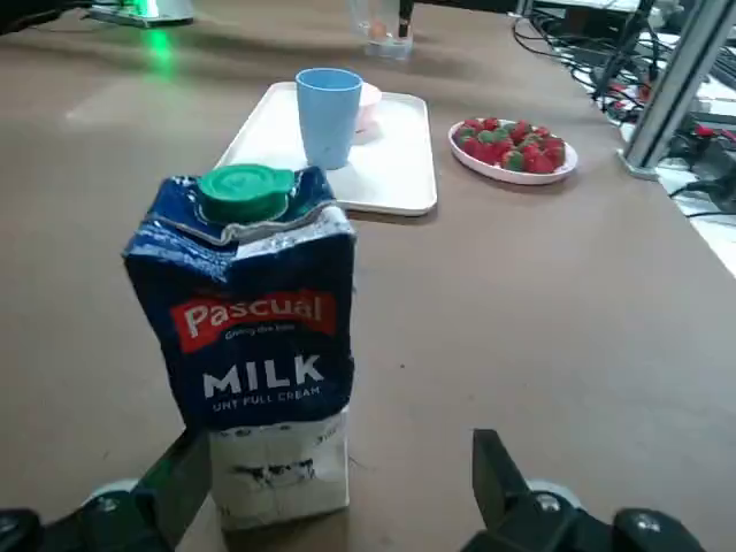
Q: To tow the bowl at [524, 178] toward the nearer side edge of the picture, do you pull it left?
A: no
Q: If this photo were mirrored side-to-side, on which side of centre would the bowl at [524, 178] be: left or right?
A: left
